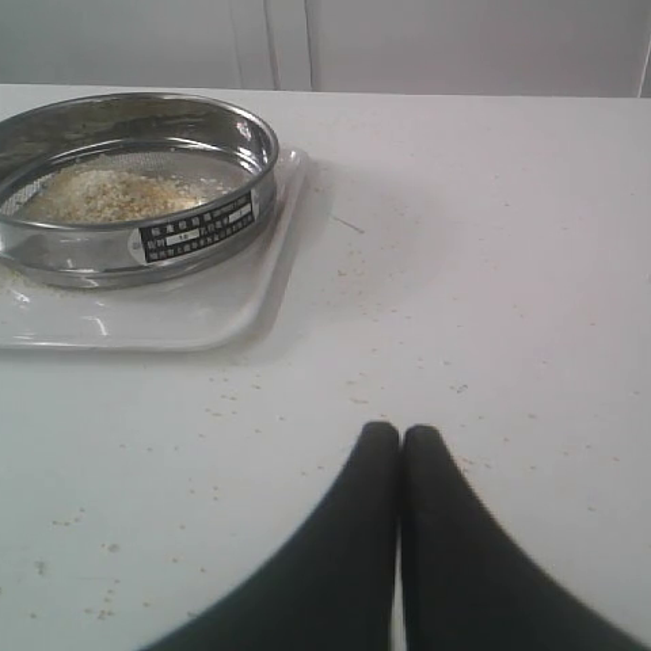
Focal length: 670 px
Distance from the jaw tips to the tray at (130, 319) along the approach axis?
It's 275 mm.

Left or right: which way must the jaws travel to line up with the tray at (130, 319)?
Pretty sure it's left.

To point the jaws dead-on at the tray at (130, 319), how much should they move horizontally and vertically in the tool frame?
You'd move 159 mm left and 83 mm down.

